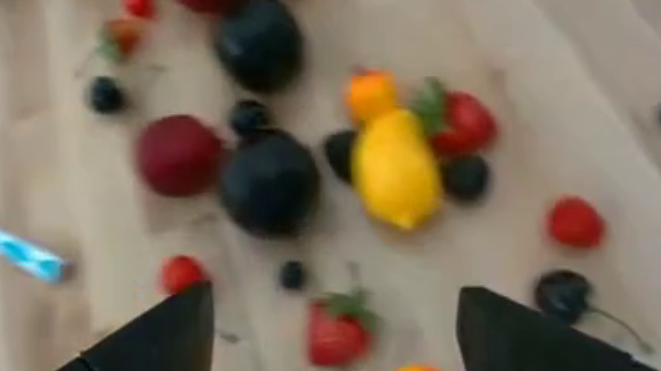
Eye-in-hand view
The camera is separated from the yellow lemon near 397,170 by 0.293 metres.
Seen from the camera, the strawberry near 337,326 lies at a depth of 0.272 metres.
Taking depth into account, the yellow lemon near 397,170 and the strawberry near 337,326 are 0.081 metres apart.
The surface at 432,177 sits 0.296 metres from the camera.
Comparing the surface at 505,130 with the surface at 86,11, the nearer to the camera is the surface at 505,130.
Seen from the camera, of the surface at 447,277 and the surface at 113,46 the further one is the surface at 113,46.
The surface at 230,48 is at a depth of 0.336 metres.
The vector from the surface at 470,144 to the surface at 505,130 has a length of 0.029 metres.
